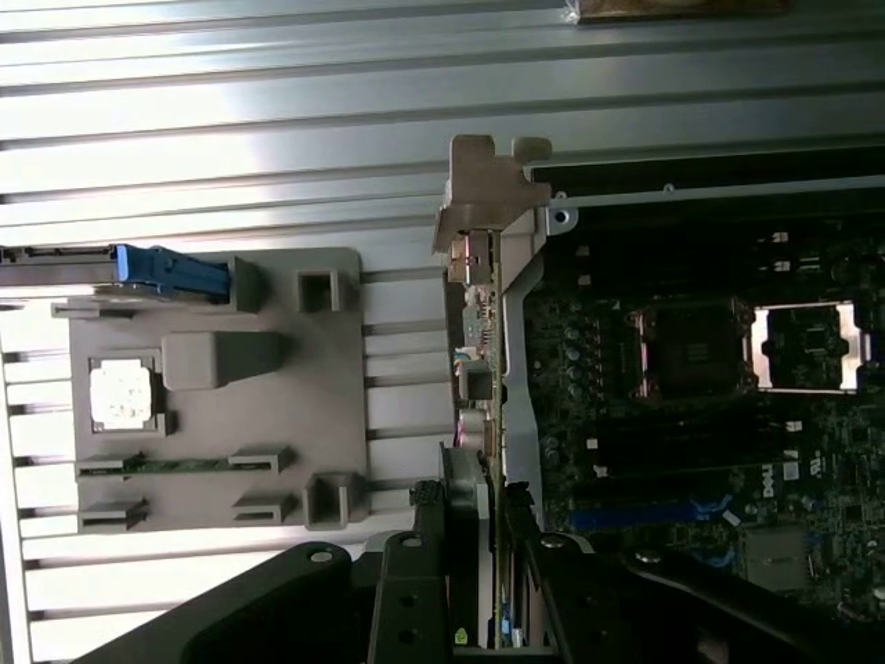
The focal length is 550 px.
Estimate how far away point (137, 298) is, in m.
0.295
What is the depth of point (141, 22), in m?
0.414
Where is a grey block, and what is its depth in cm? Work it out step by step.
Pixel: (201, 360)
Edges: (221, 331), (223, 384)
Span in the image = √((223 − 221)² + (384 − 331)²) = 53 px
Real span ≈ 2.8 cm
Depth = focal length × real span / span in the image = 550 × 2.8 / 53 = 29.1 cm
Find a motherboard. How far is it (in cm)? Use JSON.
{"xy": [705, 346], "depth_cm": 39.8}
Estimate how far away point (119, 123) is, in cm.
41.5
